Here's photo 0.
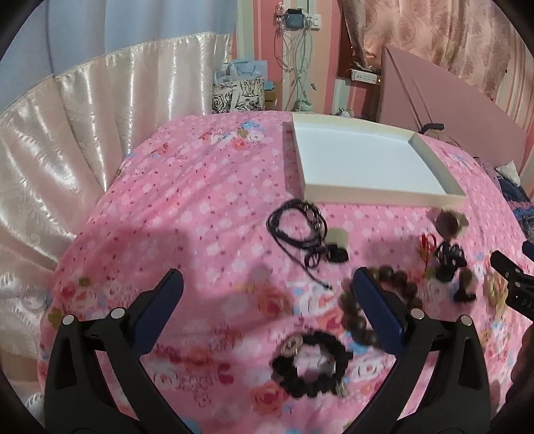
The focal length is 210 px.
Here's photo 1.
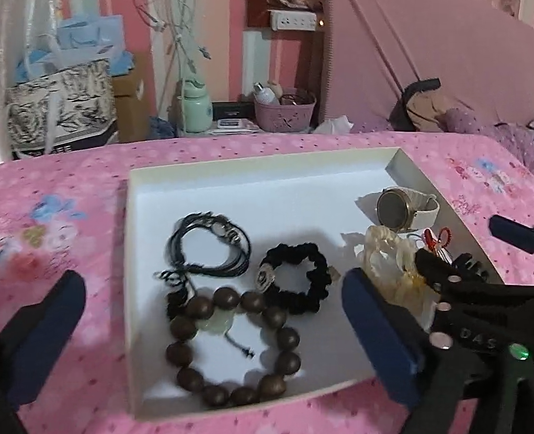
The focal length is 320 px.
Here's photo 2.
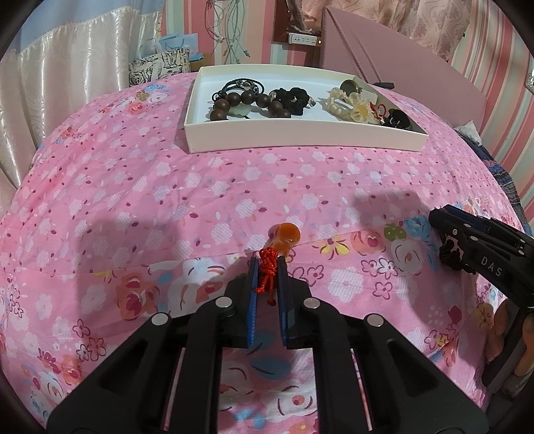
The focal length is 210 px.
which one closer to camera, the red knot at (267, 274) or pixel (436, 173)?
The red knot at (267, 274).
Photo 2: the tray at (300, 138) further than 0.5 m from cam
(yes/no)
No.
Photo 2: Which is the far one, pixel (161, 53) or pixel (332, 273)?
Pixel (161, 53).
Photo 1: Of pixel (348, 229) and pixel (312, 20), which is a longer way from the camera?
Pixel (312, 20).
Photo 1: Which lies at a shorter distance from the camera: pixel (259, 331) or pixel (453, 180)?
Pixel (259, 331).
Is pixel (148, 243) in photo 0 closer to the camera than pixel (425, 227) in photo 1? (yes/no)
Yes.
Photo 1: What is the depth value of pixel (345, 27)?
About 0.837 m.
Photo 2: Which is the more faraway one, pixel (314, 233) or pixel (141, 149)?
Pixel (141, 149).
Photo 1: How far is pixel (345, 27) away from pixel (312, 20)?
About 0.110 m.
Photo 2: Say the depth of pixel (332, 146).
About 0.221 m.
